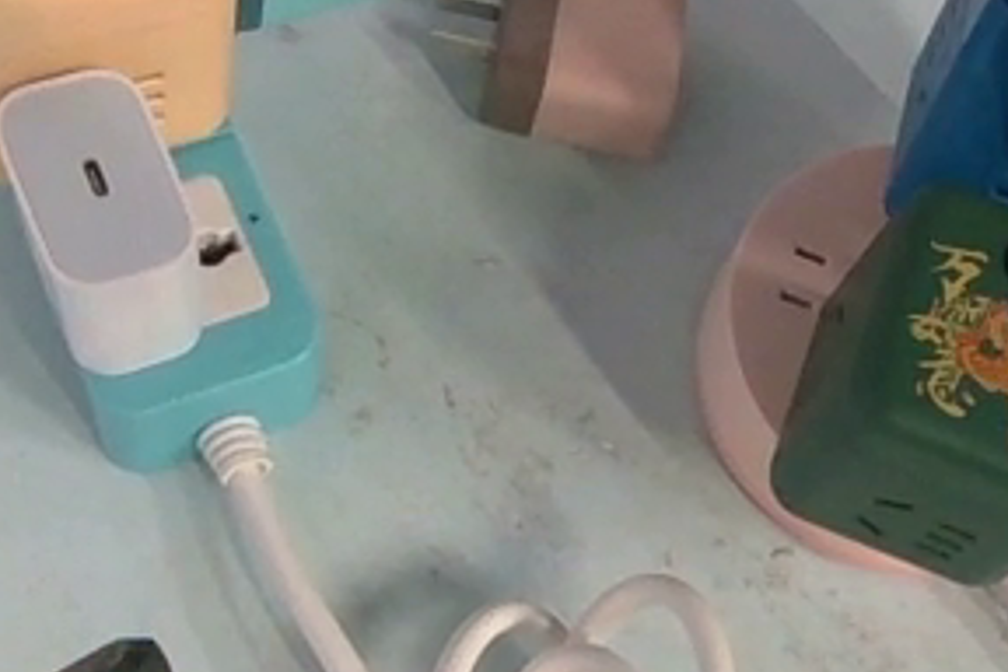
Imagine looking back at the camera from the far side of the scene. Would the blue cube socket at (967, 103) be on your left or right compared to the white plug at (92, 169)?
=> left
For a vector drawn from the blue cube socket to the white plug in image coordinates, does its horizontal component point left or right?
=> left
